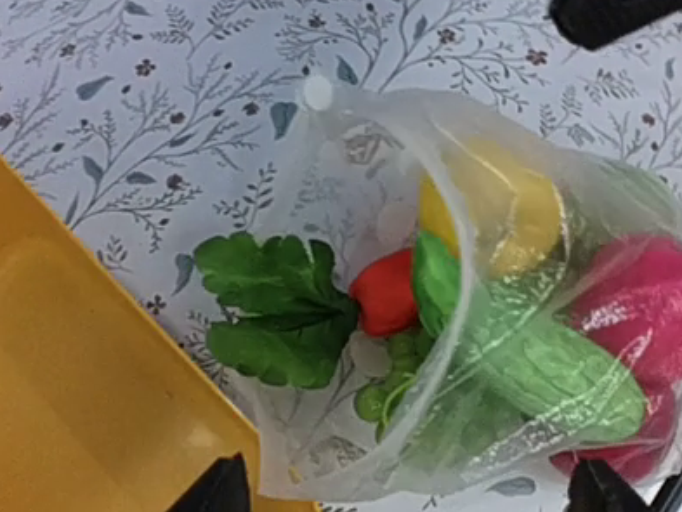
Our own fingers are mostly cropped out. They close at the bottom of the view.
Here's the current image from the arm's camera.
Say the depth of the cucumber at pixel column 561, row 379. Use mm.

about 226 mm

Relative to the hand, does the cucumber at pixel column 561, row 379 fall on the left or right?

right

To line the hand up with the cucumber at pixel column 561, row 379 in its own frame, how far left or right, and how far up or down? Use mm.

right 61 mm / down 80 mm

